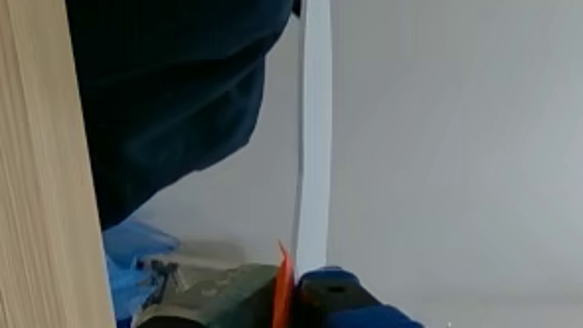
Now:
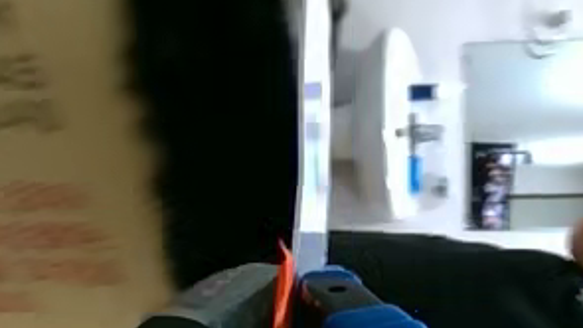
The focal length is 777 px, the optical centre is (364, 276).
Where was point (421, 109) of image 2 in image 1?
out of view
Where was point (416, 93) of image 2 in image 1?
out of view
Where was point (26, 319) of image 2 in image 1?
out of view
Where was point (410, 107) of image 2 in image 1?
out of view
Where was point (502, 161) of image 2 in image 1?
out of view
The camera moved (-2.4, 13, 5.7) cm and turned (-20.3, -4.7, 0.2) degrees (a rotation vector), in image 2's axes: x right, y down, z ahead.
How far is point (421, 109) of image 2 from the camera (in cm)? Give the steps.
In image 1: out of view, so can't triangulate
Depth ≈ 251.4 cm
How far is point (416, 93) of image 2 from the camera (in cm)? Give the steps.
In image 1: out of view, so can't triangulate
Depth ≈ 249.8 cm
